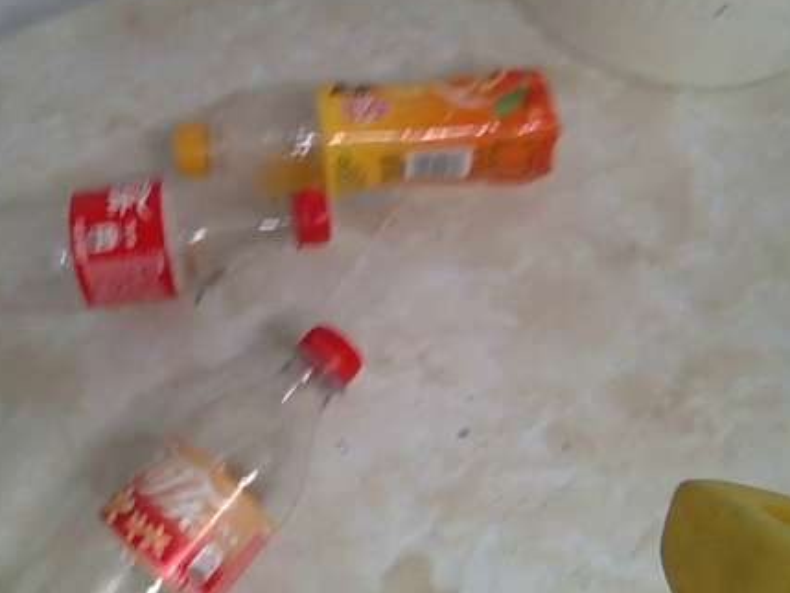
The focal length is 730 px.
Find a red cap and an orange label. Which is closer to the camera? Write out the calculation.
Red cap: pixel (325, 347), depth ≈ 33.1 cm
Orange label: pixel (186, 518), depth ≈ 28.2 cm
Compare the depths: 28.2 < 33.1
Answer: orange label
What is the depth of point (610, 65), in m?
0.457
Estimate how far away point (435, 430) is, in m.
0.352
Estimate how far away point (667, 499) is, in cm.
33.2
